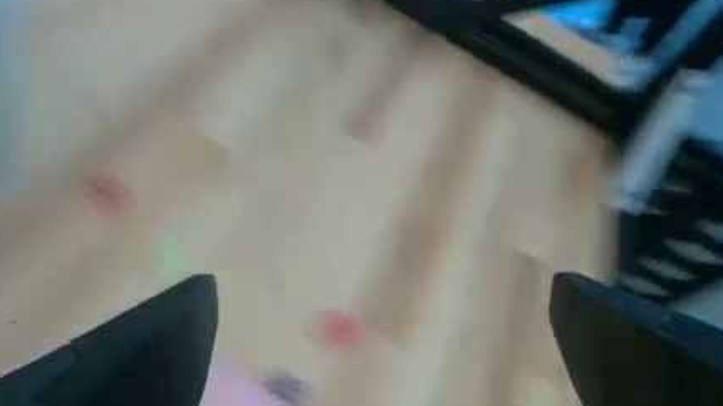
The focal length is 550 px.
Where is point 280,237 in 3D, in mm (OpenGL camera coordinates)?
(-56, -24, -374)

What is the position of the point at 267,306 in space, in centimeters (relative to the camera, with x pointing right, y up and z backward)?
(-5.9, -6.5, -34.1)

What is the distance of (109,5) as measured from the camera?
1.486 feet

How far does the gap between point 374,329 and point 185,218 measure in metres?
0.145

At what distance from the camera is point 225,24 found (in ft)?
1.611

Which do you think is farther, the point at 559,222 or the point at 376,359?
the point at 559,222

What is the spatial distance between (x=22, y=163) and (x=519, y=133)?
1.407ft

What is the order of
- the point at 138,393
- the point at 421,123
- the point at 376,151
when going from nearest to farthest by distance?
1. the point at 138,393
2. the point at 376,151
3. the point at 421,123

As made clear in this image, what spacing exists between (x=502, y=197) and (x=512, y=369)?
0.523 feet

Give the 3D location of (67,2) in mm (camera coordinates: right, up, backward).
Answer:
(-243, 166, -438)

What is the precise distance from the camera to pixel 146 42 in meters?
0.442

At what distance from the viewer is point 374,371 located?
0.339 meters

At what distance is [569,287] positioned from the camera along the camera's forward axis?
10.3 centimetres

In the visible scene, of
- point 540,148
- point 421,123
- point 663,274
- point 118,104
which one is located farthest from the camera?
point 663,274

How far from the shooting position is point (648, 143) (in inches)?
21.34

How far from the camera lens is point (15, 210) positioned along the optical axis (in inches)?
12.59

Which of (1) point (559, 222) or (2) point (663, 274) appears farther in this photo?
(2) point (663, 274)

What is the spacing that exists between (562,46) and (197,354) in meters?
0.661

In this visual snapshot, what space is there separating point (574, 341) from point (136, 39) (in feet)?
1.438

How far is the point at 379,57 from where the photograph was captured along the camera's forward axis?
539 millimetres

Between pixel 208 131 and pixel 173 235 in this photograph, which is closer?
pixel 173 235

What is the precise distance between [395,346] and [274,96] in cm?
23.0

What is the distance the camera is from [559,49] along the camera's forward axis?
646 mm
